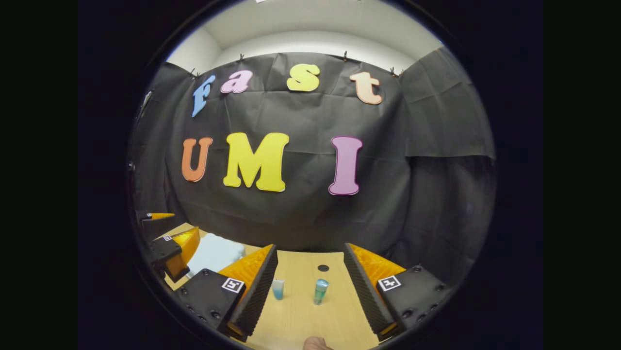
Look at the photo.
Input: Let me know the depth of point (334, 258).
Output: 79.2 centimetres.
Input: Let me know the depth of point (388, 141).
Output: 78.9 centimetres.
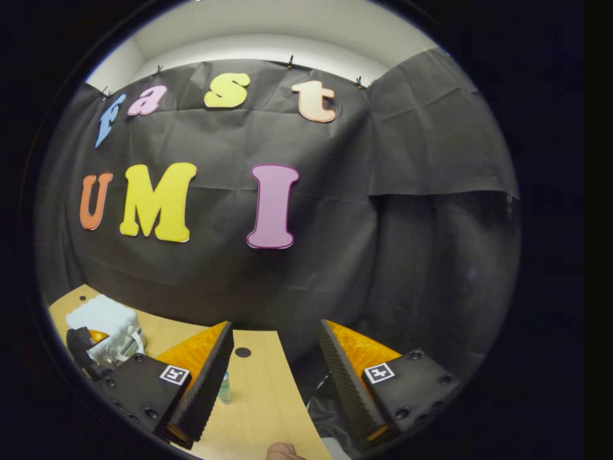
Input: Let me know the depth of point (212, 158).
Output: 64.2 centimetres.
Input: Let me know the depth of point (263, 126).
Output: 69.6 centimetres.
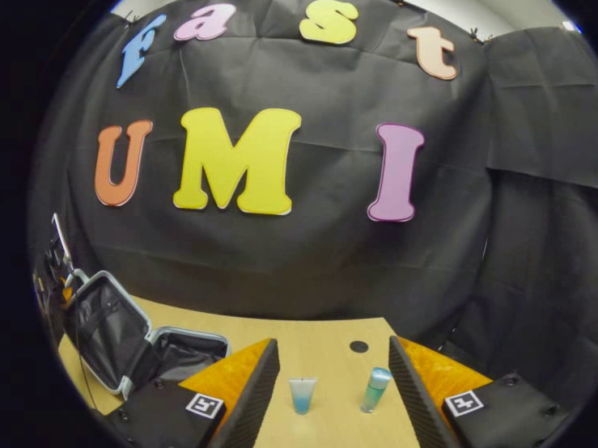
Input: Let me know the depth of point (343, 237).
Output: 74.7 centimetres.
Input: Let me know the depth of point (462, 217).
Output: 82.6 centimetres.
